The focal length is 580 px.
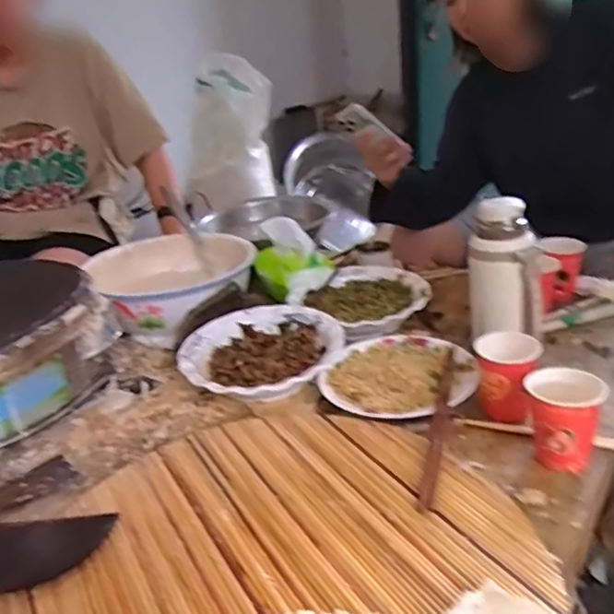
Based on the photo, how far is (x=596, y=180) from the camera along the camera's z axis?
4.135 ft

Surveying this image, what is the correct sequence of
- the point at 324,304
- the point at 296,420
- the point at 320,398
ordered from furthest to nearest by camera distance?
the point at 324,304 > the point at 320,398 > the point at 296,420

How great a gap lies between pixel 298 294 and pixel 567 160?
28.68 inches

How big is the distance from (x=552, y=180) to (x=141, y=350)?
0.98m

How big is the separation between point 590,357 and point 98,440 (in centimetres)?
64.1

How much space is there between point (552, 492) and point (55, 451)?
56.3 cm

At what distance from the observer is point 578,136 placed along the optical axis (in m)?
1.25

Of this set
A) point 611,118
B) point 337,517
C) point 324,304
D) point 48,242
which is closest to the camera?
point 337,517

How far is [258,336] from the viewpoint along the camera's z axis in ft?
2.90

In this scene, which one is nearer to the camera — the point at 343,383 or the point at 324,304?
the point at 343,383

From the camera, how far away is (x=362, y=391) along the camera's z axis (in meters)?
0.70

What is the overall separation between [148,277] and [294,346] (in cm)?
40.7

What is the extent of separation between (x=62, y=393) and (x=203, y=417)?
17.9cm

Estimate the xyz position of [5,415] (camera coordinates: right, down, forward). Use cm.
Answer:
(-35.3, 12.7, 68.5)

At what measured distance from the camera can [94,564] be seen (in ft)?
1.71

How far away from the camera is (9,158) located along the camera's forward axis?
4.339ft

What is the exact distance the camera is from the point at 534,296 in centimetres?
73.3

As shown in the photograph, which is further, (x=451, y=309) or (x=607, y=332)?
(x=451, y=309)

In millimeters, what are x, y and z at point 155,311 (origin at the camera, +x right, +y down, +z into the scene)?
(-238, 7, 917)

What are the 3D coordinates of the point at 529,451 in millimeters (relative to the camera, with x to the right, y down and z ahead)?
(235, 152, 616)

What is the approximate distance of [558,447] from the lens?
1.870 ft

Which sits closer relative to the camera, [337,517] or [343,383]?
[337,517]

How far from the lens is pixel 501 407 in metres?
0.66
